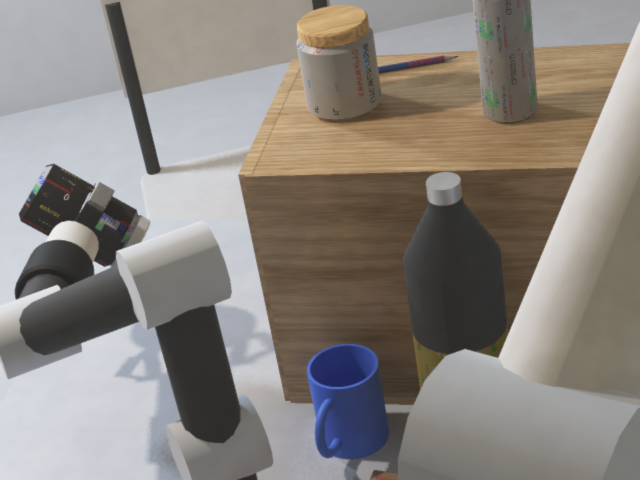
The distance separating the jar seen at (x=67, y=203) and the point at (x=114, y=125) is roughly 2.50 m.
The distance separating the mug seen at (x=348, y=408) and the point at (x=271, y=475) is roughly 0.11 m.
The distance separating the point at (x=352, y=171) and the point at (x=612, y=42) is roughly 2.79 m.
The distance separating the point at (x=359, y=320) and the point at (x=415, y=455) is roughly 0.68 m.
Along the camera's viewing axis, the mug seen at (x=348, y=408) is 1.31 m out.
